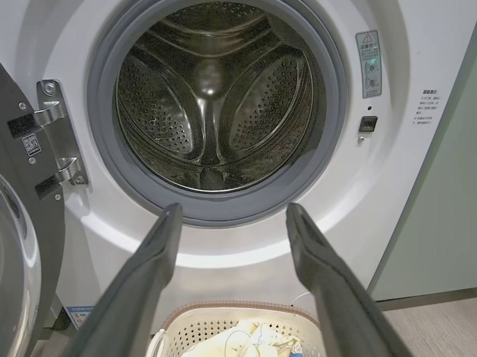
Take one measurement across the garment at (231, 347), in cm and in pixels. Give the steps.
True size ~ 19.3 cm
Edges: (191, 347), (300, 347)
Size in the image = 300 - 191 = 109 px
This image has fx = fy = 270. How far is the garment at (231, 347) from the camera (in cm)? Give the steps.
Depth = focal length * true size / size in the image = 270 * 19.3 / 109 = 47.8 cm
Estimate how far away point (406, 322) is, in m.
0.61
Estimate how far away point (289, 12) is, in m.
0.28
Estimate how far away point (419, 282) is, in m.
0.55
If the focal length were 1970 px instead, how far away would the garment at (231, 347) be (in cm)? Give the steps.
Depth = focal length * true size / size in the image = 1970 * 19.3 / 109 = 348.8 cm
